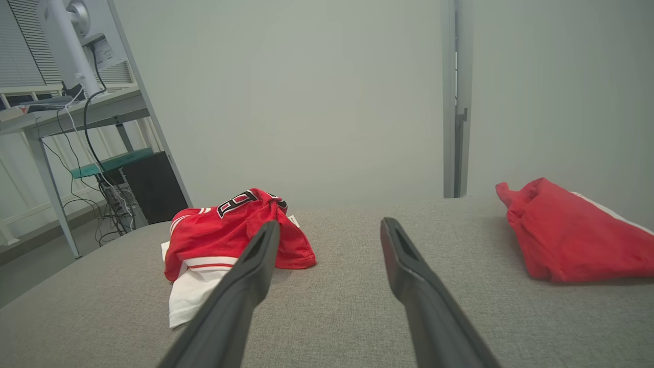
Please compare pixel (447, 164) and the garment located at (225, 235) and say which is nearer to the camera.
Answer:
The garment located at (225, 235).
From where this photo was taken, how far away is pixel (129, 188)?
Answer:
146.7 cm.
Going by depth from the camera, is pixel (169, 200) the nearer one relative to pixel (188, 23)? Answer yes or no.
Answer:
No.
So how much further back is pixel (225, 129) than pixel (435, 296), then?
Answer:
78.5 cm.
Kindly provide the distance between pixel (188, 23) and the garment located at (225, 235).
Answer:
75.9 cm.
